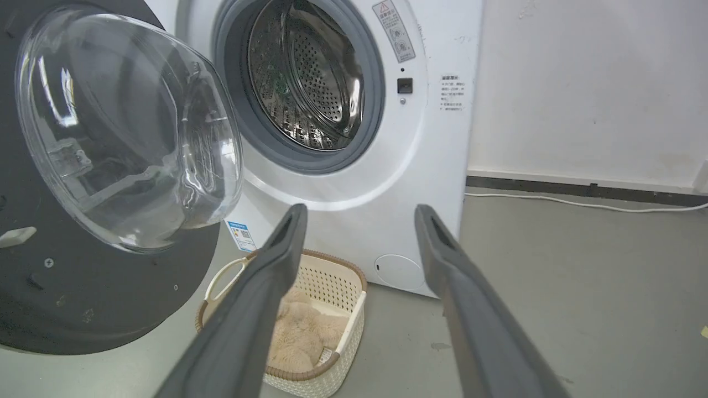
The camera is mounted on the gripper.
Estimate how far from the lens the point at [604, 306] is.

Around 22.2 in.

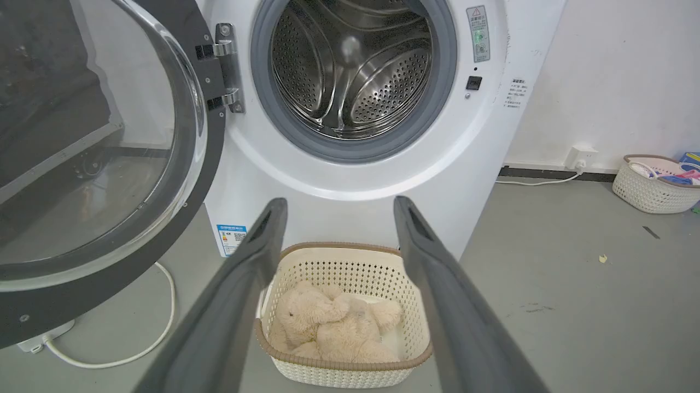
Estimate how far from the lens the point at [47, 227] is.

Around 10.6 in.

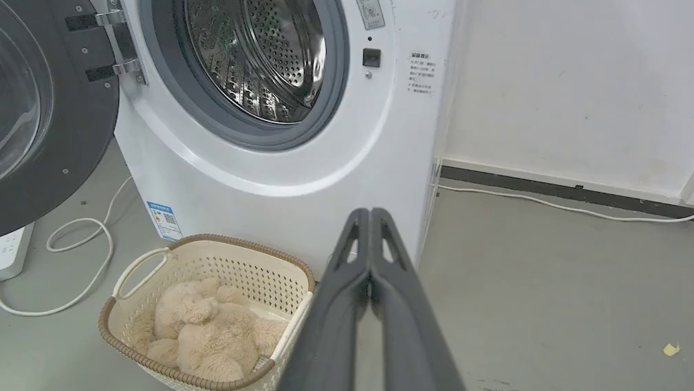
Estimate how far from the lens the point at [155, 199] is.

Around 29.1 in.

